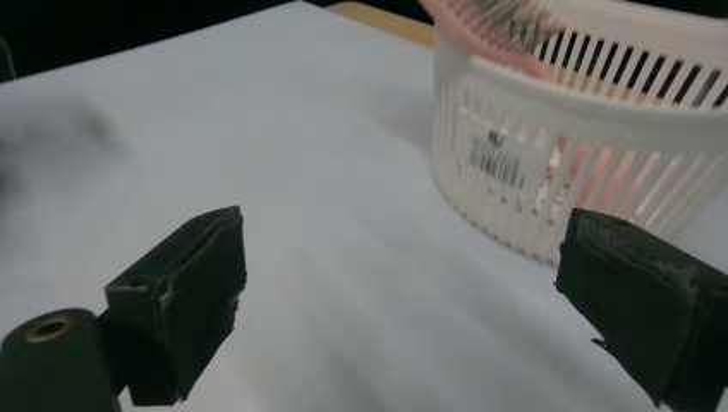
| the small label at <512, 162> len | 47 millimeters |
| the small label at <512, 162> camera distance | 171 millimeters |
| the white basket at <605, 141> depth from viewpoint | 141 millimeters |
